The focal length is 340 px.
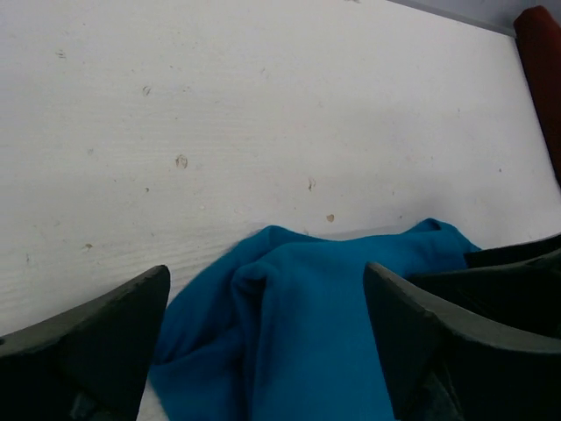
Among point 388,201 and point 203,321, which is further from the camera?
point 388,201

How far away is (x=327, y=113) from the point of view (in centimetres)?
26.3

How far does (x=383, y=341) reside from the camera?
12.5cm

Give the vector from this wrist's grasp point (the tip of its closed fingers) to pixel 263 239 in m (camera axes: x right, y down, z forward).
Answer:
(-0.006, -0.009, 0.059)

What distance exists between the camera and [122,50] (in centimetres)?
19.6

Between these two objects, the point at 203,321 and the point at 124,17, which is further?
the point at 124,17

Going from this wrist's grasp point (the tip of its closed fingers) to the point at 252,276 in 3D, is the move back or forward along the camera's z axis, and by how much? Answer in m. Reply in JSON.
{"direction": "forward", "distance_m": 0.040}

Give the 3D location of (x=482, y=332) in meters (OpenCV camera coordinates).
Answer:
(0.044, 0.027, 0.075)

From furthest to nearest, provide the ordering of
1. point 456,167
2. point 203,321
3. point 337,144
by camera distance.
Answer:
point 456,167, point 337,144, point 203,321

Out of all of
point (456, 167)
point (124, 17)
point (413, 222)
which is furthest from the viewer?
point (456, 167)

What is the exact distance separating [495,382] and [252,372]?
14.4 centimetres

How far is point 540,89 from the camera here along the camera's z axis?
44.5 cm

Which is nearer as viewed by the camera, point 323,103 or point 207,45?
point 207,45

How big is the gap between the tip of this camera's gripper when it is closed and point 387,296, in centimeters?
5.2

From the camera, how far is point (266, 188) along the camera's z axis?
22.2 centimetres

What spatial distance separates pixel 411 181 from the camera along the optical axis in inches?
11.54

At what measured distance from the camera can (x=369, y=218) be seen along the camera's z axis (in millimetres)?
260

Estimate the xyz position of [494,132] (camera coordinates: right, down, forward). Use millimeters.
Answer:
(236, -91, 383)

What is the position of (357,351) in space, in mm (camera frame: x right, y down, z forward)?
(44, 85, 209)

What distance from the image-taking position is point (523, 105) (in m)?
0.435

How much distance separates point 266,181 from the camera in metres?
0.223

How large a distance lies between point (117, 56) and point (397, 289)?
7.65 inches

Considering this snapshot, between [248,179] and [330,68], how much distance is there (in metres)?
0.126

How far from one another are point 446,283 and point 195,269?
148 millimetres

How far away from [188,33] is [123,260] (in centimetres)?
14.9

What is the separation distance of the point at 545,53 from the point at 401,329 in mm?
506

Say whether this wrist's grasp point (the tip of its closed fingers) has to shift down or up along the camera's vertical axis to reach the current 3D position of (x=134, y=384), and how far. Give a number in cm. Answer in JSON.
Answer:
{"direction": "down", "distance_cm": 3.2}
